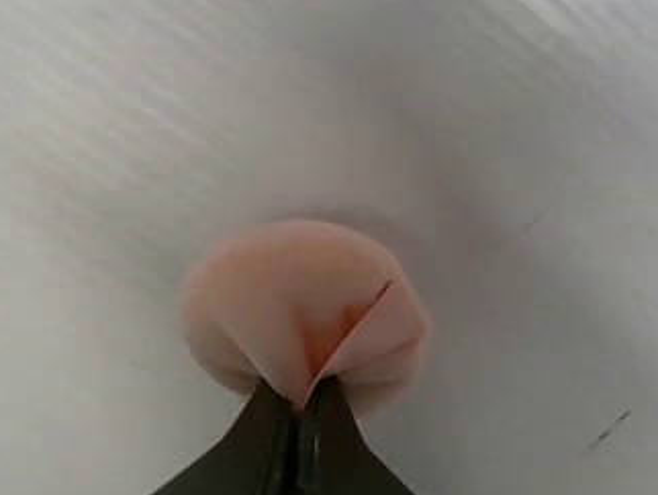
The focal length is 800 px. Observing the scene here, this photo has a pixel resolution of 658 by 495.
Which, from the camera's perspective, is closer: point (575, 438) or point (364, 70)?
point (364, 70)

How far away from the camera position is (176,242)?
164 mm

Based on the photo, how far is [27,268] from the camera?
0.168 m

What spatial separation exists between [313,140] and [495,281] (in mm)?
46

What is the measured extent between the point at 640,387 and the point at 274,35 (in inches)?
4.09

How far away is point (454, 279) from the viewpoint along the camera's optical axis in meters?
0.162

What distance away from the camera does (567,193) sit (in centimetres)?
15.4

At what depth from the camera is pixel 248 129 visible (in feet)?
0.506

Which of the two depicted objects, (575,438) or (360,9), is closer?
(360,9)

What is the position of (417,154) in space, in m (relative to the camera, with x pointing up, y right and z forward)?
(0.017, 0.017, 0.153)

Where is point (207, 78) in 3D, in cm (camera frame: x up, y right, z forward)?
(3.1, -2.3, 15.1)

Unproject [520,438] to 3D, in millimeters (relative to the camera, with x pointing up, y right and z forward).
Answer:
(-42, 42, 174)

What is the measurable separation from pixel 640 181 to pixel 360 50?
0.191 feet

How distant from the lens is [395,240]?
0.522ft

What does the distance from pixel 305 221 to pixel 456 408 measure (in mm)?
53

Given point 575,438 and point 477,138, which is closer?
point 477,138

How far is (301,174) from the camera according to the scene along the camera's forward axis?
157mm

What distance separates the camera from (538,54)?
0.475 ft

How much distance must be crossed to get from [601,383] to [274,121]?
0.087m

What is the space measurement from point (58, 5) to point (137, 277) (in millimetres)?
54

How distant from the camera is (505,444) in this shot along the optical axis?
0.175 meters
